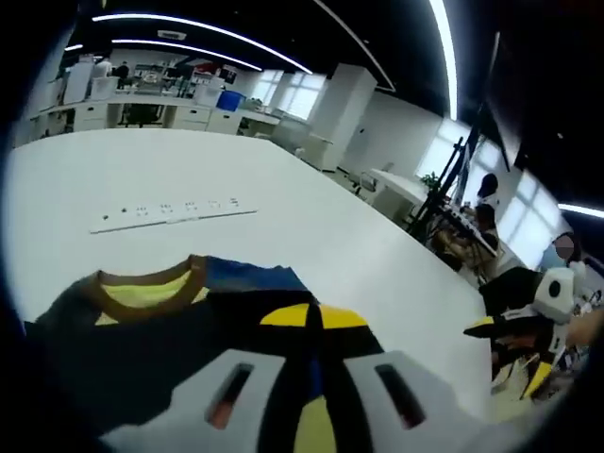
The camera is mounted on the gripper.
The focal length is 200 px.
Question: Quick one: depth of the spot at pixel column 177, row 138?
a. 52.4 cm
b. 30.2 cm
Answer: a.

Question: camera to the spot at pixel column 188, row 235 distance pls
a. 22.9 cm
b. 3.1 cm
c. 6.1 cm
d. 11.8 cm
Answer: a.

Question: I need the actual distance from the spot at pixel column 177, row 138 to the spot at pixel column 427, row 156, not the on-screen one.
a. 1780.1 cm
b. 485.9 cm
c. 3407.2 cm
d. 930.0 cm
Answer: b.

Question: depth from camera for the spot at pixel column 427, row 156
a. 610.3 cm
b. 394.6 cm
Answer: b.

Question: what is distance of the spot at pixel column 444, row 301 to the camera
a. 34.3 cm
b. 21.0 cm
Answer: a.

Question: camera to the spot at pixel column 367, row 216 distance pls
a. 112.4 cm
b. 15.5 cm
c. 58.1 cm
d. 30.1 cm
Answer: c.

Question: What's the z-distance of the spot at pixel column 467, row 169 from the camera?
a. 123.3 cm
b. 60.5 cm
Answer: b.

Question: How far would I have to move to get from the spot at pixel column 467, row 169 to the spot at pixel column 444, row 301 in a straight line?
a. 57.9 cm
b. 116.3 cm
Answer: a.

